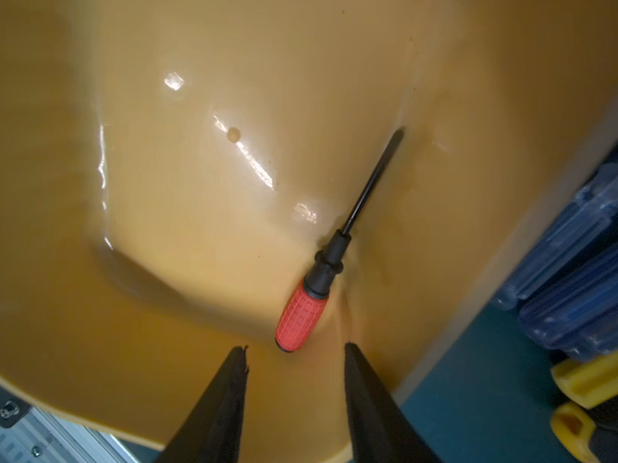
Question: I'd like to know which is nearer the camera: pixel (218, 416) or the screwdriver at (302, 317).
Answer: Pixel (218, 416)

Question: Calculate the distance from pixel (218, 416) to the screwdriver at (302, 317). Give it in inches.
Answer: 3.0 inches

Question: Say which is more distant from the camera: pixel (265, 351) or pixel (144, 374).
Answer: Pixel (265, 351)

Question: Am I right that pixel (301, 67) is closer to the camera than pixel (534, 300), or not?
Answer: Yes

